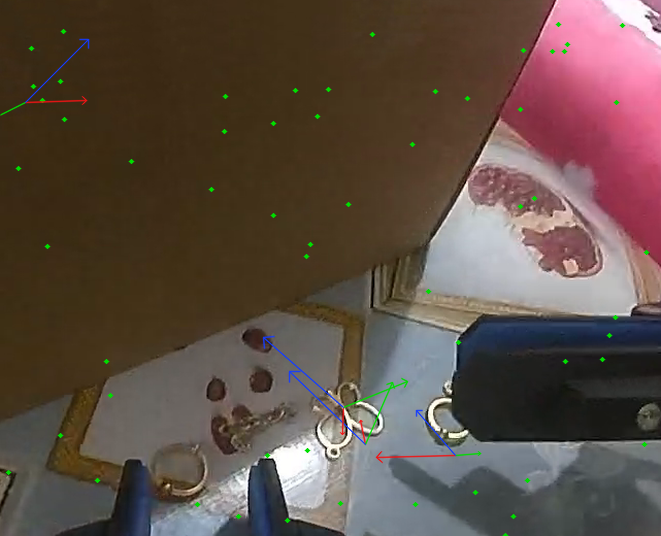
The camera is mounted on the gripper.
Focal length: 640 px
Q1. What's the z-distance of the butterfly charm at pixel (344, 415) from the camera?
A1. Approx. 156 mm.

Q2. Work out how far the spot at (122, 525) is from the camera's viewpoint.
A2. Approx. 90 mm.

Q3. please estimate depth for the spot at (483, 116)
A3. Approx. 168 mm.

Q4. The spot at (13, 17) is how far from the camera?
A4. Approx. 64 mm.

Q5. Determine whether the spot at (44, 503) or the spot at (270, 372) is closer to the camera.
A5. The spot at (44, 503).

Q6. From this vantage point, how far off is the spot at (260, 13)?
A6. Approx. 91 mm.

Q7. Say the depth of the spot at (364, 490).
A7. Approx. 143 mm.

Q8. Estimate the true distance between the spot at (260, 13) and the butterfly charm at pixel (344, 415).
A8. Approx. 101 mm.

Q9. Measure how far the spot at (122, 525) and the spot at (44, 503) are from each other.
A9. Approx. 37 mm.

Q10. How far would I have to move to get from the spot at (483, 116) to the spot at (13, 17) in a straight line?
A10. Approx. 131 mm.

